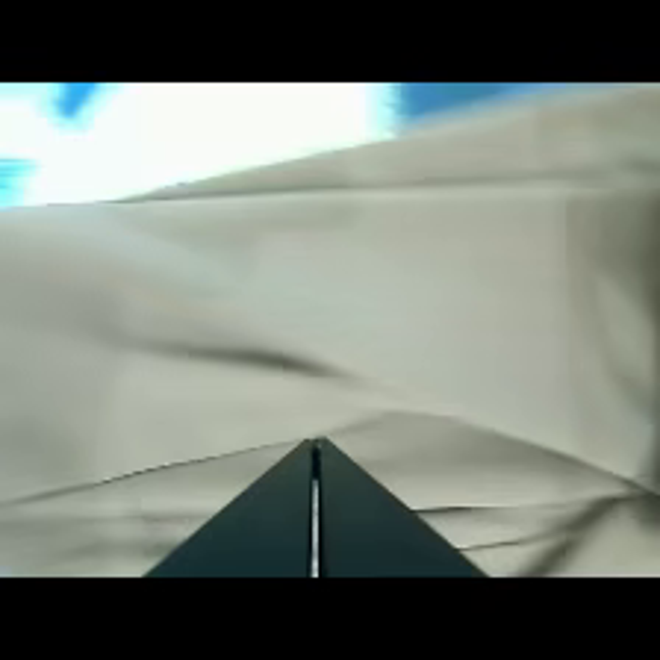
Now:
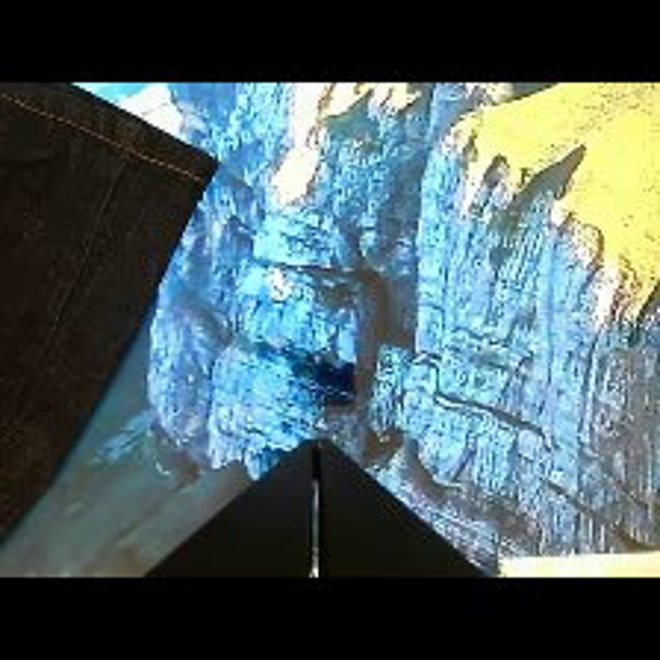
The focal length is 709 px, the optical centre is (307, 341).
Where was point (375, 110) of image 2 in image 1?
out of view
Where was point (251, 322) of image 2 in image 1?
out of view
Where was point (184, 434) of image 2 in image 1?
out of view
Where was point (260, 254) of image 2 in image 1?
out of view
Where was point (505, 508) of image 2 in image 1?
out of view
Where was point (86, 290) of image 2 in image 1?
out of view
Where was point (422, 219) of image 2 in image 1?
out of view
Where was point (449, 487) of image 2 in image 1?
out of view
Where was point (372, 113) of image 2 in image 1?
out of view
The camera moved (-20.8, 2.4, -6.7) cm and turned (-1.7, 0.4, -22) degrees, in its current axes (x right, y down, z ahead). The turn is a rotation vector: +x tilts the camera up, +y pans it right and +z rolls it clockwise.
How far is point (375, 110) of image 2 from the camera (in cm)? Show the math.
Match in image 1: out of view, so can't triangulate
Depth by eye: about 36.1 cm
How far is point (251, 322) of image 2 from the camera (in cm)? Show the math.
Match in image 1: out of view, so can't triangulate
Depth by eye: about 37.0 cm
